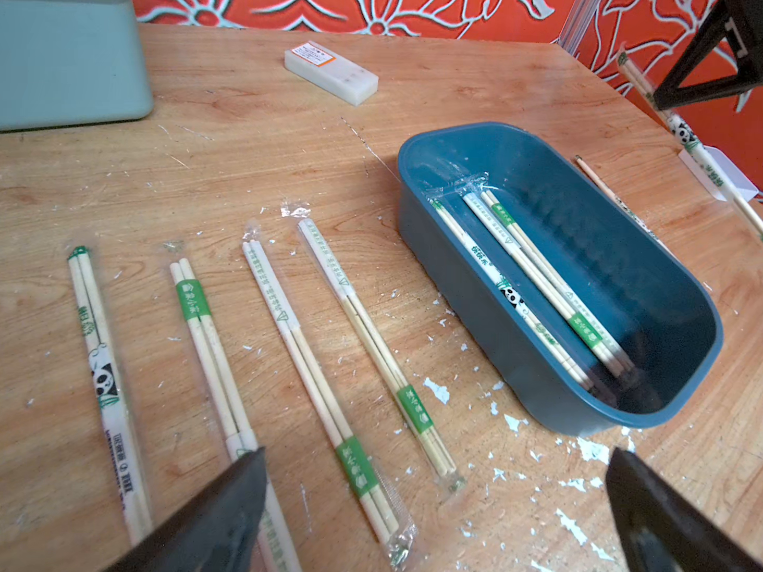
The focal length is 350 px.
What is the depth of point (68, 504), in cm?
15.2
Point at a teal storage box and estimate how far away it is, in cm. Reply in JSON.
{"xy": [645, 297], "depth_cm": 29.4}
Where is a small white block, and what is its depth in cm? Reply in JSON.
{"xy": [319, 64], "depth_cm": 39.4}
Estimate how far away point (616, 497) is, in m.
0.08
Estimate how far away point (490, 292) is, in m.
0.21
